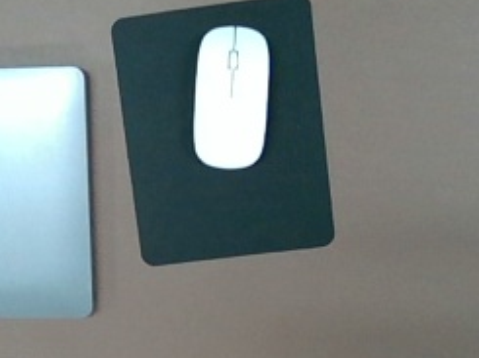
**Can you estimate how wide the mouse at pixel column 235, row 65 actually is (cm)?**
Around 5.8 cm.

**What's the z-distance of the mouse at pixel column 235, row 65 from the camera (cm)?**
Around 60.1 cm.

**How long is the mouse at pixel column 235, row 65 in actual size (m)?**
Around 0.114 m.

